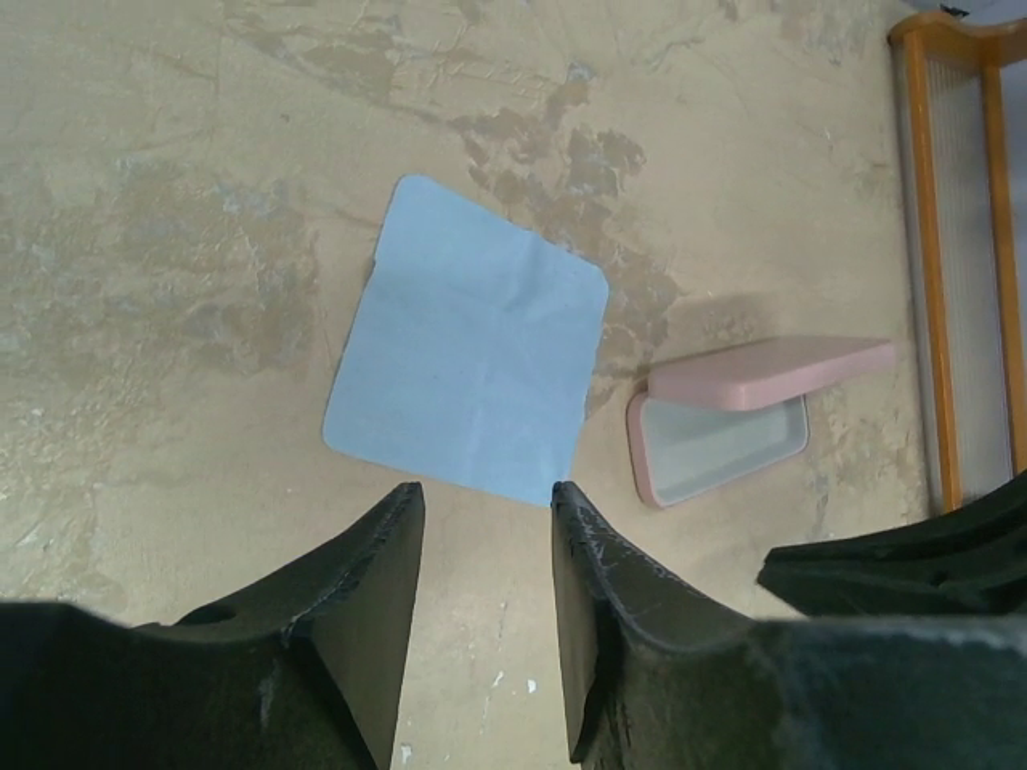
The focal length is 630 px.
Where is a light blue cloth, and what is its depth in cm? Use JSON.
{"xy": [461, 389], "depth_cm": 30.6}
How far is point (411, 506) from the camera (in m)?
0.124
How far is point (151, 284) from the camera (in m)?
0.233
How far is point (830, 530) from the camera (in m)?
0.484
